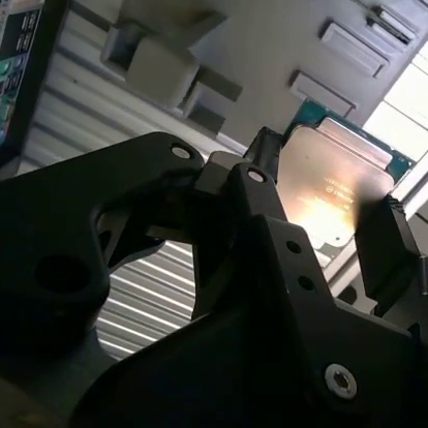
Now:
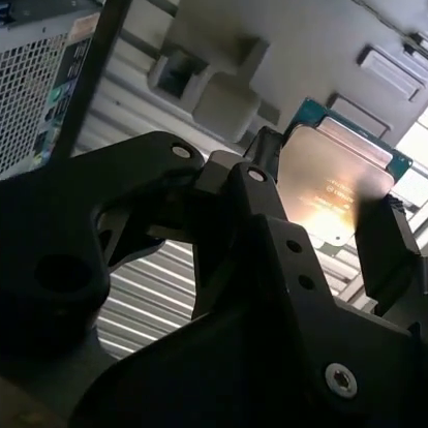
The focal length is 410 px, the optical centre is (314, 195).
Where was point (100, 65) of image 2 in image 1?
[52, 39]
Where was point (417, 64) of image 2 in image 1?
[380, 39]
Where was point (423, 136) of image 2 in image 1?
[390, 116]
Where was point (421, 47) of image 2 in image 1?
[381, 19]
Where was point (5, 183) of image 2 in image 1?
on the gripper
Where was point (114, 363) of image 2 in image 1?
on the gripper
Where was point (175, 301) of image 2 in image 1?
[144, 289]
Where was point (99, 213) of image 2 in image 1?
on the gripper
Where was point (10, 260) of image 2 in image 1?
on the gripper
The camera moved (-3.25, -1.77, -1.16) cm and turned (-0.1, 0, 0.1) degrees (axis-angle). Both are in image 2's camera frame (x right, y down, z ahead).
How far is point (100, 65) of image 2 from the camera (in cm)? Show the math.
Same point in image 1: (52, 39)
Lens distortion: small
With the camera's turn undone = (52, 39) rotated by (0.1, 0, -0.1) degrees = (52, 39)
Disparity in x = 52 - 100 = -48 px
Pixels from centre = 52 - 314 = -262 px
Depth = (focal length * move right - pixels from centre * move ahead) / disparity = (410 * (-3.25) - (-262) * (-1.16)) / (-48) = (-1332.5 - 303.92) / (-48) = -1636.42 / (-48) = 34.1 cm
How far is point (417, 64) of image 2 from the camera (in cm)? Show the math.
Same point in image 1: (380, 39)
Lens distortion: small
With the camera's turn undone = (380, 39) rotated by (0.1, 0, -0.1) degrees = (380, 38)
Disparity in x = 380 - 417 = -37 px
Pixels from centre = 380 - 314 = 66 px
Depth = (focal length * move right - pixels from centre * move ahead) / disparity = (410 * (-3.25) - 66 * (-1.16)) / (-37) = (-1332.5 - (-76.56)) / (-37) = -1255.94 / (-37) = 33.9 cm
